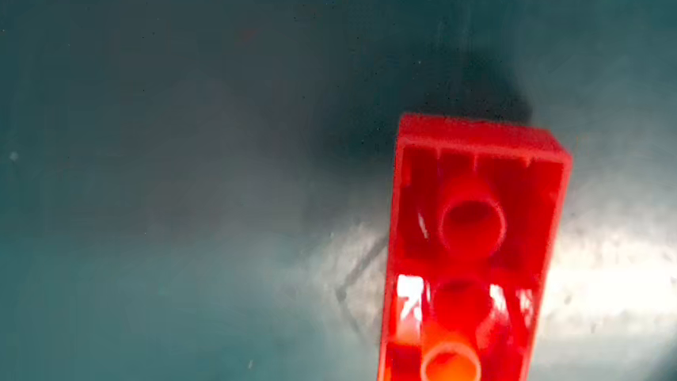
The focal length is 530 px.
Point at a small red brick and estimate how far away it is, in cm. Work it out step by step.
Pixel: (469, 283)
Edges: (386, 273), (544, 290)
Apparent size = sqrt((544 - 386)^2 + (290 - 273)^2) = 159 px
True size ≈ 3.2 cm
Distance = focal length * true size / apparent size = 530 * 3.2 / 159 = 10.7 cm
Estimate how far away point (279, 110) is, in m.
0.12
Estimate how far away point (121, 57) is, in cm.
11.8
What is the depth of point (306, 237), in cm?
13.1
